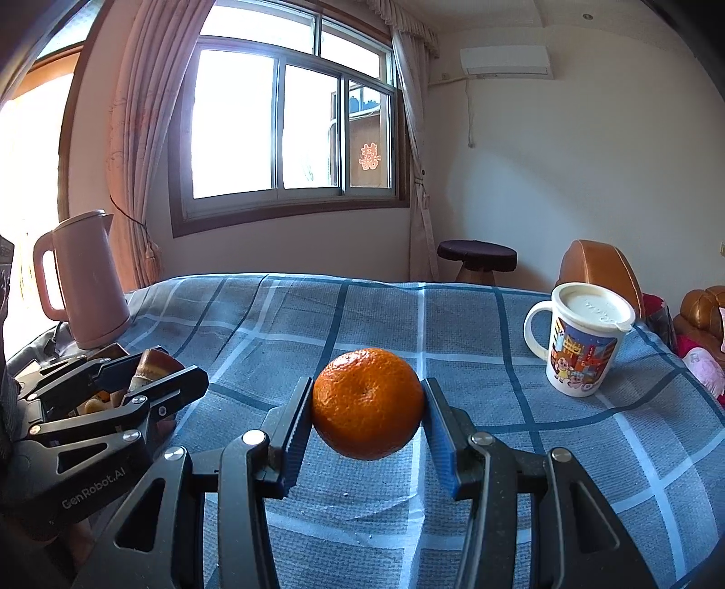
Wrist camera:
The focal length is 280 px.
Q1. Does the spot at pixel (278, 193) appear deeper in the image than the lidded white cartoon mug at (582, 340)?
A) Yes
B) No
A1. A

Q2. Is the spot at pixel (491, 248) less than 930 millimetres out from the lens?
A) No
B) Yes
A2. A

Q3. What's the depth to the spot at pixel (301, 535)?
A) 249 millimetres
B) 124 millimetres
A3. B

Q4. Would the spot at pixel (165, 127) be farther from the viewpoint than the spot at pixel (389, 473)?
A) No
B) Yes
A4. B

